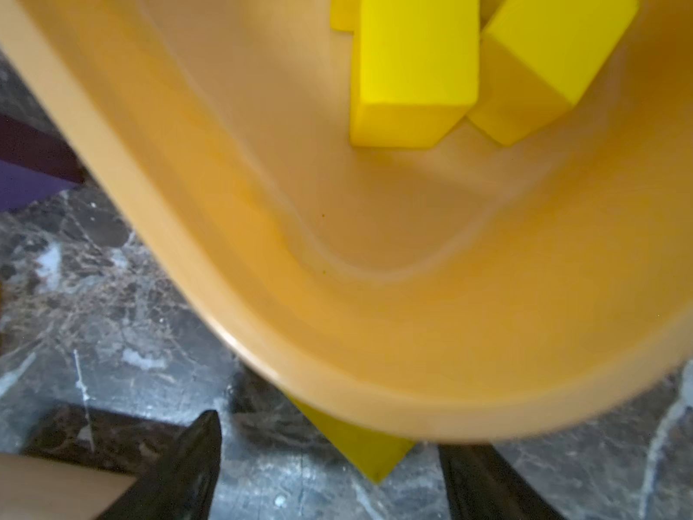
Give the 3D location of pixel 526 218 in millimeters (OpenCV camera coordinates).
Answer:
(58, -13, 98)

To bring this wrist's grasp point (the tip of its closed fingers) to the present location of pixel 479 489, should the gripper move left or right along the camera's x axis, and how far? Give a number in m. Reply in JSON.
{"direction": "right", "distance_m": 0.038}

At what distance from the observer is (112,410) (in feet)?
0.327

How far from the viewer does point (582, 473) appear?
114mm

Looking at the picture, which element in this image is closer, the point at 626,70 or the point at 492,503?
the point at 492,503

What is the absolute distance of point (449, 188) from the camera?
105 mm

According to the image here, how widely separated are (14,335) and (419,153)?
0.515 ft

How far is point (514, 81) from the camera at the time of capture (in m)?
0.082

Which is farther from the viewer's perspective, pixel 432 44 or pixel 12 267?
pixel 12 267

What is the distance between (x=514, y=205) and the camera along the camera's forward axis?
10.4cm

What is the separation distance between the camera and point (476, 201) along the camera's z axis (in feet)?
0.345

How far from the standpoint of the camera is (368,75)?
72mm

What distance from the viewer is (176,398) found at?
0.333 feet

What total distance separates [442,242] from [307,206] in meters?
0.048

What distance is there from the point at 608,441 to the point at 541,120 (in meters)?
0.111

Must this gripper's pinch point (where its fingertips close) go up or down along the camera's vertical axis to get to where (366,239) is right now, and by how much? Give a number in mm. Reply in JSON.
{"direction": "up", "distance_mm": 56}

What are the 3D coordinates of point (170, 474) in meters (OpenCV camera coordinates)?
(-0.041, 0.047, 0.066)

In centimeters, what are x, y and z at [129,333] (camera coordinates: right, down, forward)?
(-7.9, 2.5, 10.0)

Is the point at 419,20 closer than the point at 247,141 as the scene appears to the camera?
Yes

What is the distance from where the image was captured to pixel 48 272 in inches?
3.85

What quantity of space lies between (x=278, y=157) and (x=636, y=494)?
0.173 m

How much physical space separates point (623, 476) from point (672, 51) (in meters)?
0.135

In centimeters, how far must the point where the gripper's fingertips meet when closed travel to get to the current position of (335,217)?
6.4

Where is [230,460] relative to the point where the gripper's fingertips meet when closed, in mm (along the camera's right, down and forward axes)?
(-36, 18, 8)
